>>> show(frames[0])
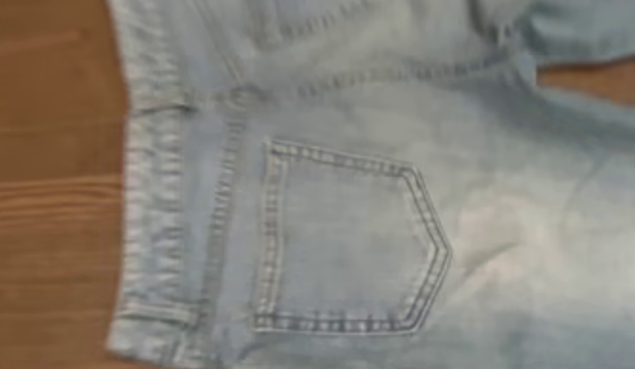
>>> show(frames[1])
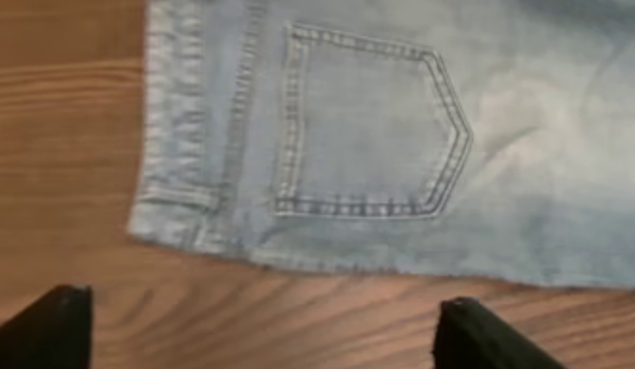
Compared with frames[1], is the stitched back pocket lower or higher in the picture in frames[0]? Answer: lower
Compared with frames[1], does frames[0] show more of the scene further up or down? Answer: up
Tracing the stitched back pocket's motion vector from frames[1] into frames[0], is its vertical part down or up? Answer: down
